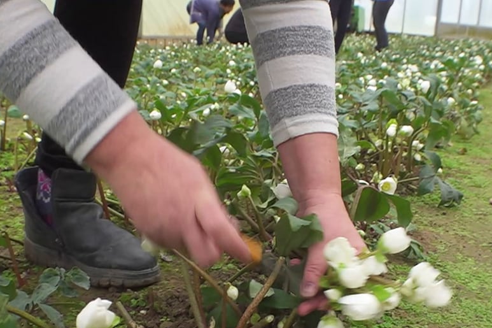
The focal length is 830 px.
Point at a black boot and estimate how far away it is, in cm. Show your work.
Pixel: (81, 233)
Opposite edges: (15, 178), (145, 285)
Size in pixels = sqrt((145 - 15)^2 + (285 - 178)^2) = 168 px
True size: about 26.9 cm
Distance from the camera = focal length * true size / size in pixels = 830 * 26.9 / 168 = 132.9 cm
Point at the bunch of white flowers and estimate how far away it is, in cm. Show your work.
Pixel: (372, 285)
Opposite edges: (328, 299), (433, 267)
Size in pixels = sqrt((433 - 328)^2 + (299 - 267)^2) = 110 px
True size: about 12.1 cm
Distance from the camera = focal length * true size / size in pixels = 830 * 12.1 / 110 = 91.3 cm
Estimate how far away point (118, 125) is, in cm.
76.5
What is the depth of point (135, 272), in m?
1.270
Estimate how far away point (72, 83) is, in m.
0.772
